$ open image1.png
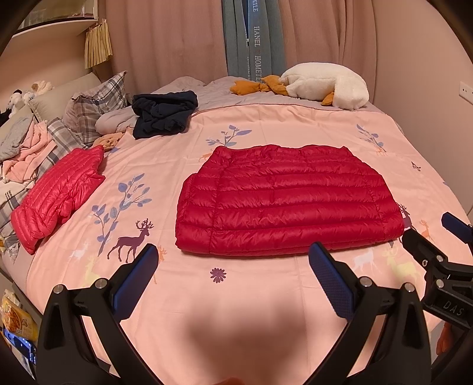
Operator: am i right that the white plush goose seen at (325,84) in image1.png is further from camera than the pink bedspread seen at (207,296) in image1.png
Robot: Yes.
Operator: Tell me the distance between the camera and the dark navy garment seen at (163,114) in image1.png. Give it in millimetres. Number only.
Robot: 685
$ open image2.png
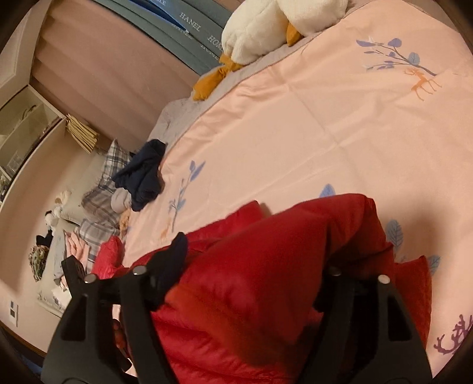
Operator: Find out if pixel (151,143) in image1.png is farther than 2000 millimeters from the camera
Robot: No.
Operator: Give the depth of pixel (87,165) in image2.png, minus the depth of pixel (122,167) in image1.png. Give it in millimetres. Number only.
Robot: 774
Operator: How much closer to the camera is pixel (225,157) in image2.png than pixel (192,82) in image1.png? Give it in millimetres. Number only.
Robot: 847
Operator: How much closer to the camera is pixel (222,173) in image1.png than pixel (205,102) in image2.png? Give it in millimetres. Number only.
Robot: 263
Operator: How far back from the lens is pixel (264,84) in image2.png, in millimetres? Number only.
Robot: 395
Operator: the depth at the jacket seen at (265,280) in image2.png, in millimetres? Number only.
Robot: 63
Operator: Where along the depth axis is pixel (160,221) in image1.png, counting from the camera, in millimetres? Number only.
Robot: 377
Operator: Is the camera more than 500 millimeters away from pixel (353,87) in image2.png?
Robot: No.
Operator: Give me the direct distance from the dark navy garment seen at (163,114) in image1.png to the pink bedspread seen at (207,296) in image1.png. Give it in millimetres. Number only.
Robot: 709
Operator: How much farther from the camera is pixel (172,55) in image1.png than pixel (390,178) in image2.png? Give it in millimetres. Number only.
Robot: 1001
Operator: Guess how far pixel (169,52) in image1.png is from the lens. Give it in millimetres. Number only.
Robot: 1105
